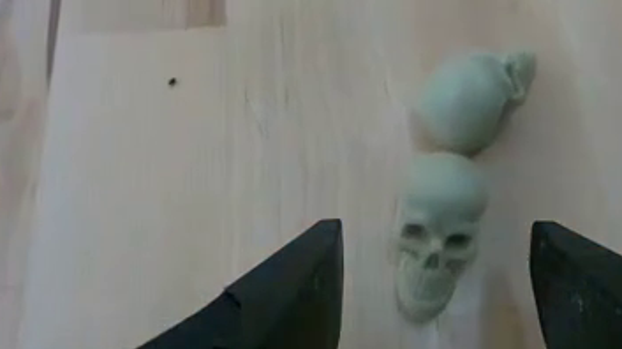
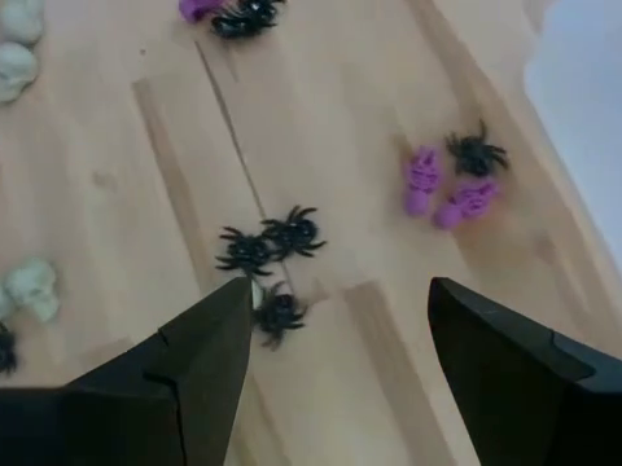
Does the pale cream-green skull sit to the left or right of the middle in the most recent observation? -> Left
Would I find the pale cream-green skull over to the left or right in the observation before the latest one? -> Right
